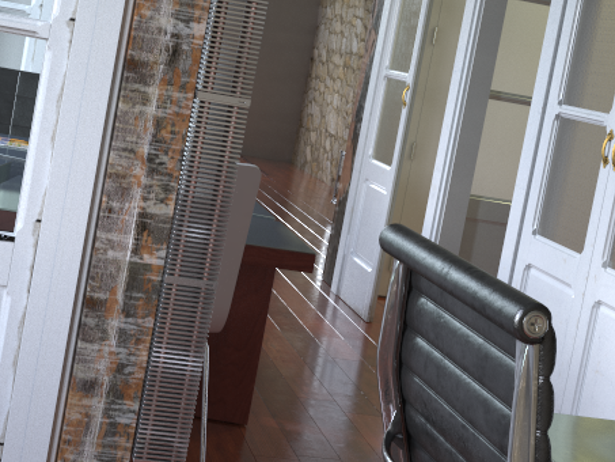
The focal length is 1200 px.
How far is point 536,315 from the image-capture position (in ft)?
3.87

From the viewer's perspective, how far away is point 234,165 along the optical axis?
8.30ft

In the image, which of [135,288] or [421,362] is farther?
[135,288]

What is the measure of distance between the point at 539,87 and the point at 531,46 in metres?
0.92

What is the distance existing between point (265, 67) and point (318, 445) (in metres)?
8.81

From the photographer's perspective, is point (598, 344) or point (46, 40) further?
point (598, 344)

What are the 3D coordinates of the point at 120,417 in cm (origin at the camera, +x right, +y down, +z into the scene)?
(-40, 40, 260)

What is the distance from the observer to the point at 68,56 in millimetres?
2450

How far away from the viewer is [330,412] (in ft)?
13.9

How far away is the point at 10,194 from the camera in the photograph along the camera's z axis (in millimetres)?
2492

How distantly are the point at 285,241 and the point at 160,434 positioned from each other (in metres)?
1.03

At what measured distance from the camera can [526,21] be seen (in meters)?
5.08

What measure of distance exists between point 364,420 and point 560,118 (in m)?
1.23

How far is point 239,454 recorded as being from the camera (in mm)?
3646

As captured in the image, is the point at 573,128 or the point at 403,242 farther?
the point at 573,128

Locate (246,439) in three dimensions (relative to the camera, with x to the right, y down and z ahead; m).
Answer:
(-0.19, 0.64, 3.79)

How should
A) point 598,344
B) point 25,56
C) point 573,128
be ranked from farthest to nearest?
point 573,128 → point 598,344 → point 25,56

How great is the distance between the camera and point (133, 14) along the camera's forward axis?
2.48 metres

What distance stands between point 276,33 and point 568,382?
29.3 ft

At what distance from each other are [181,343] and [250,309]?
50.0 inches

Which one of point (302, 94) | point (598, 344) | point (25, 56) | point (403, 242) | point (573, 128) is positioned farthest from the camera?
point (302, 94)

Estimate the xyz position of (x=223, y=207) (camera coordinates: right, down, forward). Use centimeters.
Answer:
(-18, -5, 256)

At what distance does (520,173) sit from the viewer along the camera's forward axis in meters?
4.30
